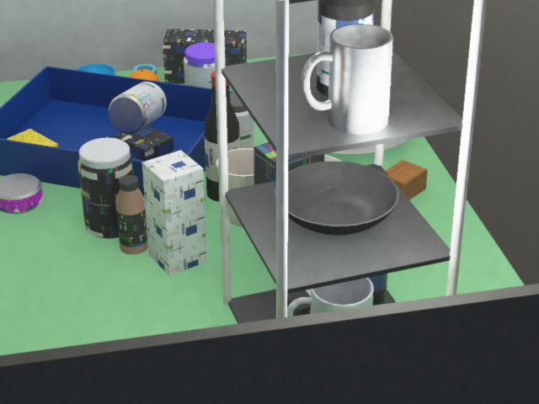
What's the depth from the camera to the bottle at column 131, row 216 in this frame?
The bottle at column 131, row 216 sits about 182 cm away.
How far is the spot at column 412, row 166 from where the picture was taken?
Maybe 201 cm.
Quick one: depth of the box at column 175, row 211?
Depth: 175 cm.
